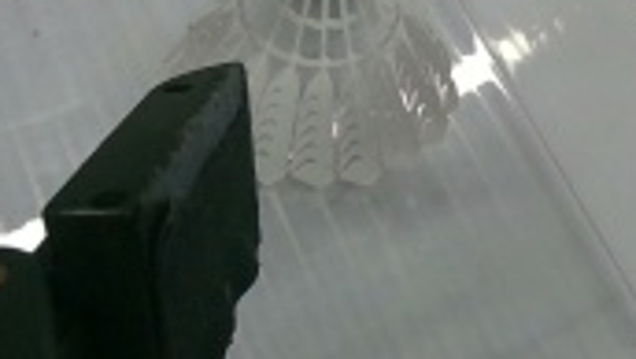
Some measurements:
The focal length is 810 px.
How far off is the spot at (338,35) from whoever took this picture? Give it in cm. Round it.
The camera is separated from the spot at (338,35) by 21 cm.

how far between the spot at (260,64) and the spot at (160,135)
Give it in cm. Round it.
From the spot at (260,64) to the spot at (160,135) it is 12 cm.

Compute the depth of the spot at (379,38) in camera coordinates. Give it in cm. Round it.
The spot at (379,38) is at a depth of 21 cm.

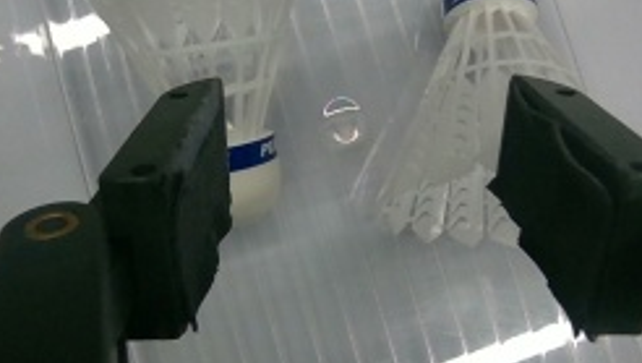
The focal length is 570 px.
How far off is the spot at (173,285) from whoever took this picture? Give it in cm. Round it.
The camera is separated from the spot at (173,285) by 8 cm.

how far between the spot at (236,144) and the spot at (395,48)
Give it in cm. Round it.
From the spot at (236,144) to the spot at (395,48) it is 7 cm.

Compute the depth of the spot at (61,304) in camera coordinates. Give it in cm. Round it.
The spot at (61,304) is at a depth of 6 cm.

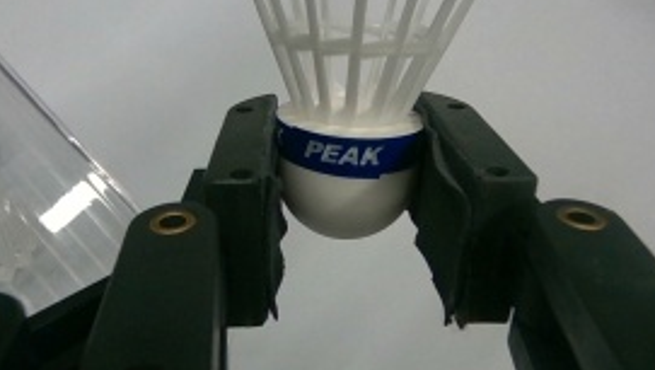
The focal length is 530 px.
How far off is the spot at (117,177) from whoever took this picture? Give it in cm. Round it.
The camera is separated from the spot at (117,177) by 23 cm.

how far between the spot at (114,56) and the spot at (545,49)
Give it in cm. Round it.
From the spot at (114,56) to the spot at (545,49) it is 24 cm.

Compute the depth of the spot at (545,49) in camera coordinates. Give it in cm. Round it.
The spot at (545,49) is at a depth of 30 cm.

